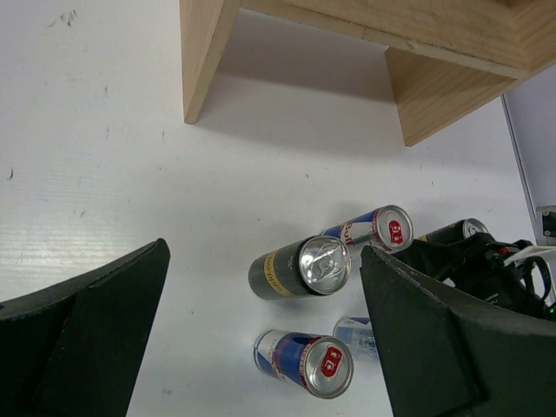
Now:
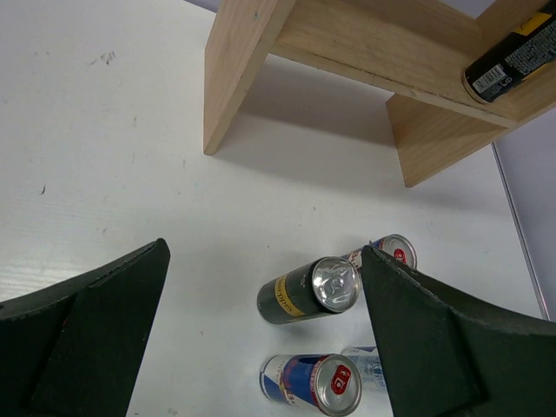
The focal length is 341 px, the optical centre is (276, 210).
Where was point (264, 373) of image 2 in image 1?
[257, 350]
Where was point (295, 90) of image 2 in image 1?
[284, 44]
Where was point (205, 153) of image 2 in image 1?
[186, 122]
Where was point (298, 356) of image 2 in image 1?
[290, 334]
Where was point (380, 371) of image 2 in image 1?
[375, 348]
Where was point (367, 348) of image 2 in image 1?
[362, 320]
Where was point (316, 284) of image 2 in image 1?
[304, 266]
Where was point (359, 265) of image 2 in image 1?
[352, 240]
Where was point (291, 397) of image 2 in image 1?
[282, 376]
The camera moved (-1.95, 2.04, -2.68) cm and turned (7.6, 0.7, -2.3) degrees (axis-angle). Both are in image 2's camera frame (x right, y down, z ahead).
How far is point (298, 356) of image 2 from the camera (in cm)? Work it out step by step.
Same point in image 1: (290, 334)
Lens distortion: small
With the camera's turn undone = (290, 334) rotated by (-7.6, -0.7, 2.3) degrees = (280, 388)
Disparity in y = 388 - 356 = 32 px
Pixels from centre = 388 - 210 = 178 px
Depth = (focal length × move down - pixels from centre × move ahead) / disparity = (341 × 2.04 - 178 × (-2.68)) / 32 = (695.64 - (-477.04)) / 32 = 1172.68 / 32 = 36.6 cm
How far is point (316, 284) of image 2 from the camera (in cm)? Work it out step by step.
Same point in image 1: (304, 266)
Lens distortion: small
With the camera's turn undone = (304, 266) rotated by (-7.6, -0.7, 2.3) degrees = (297, 315)
Disparity in y = 315 - 284 = 31 px
Pixels from centre = 315 - 210 = 105 px
Depth = (focal length × move down - pixels from centre × move ahead) / disparity = (341 × 2.04 - 105 × (-2.68)) / 31 = (695.64 - (-281.4)) / 31 = 977.04 / 31 = 31.5 cm
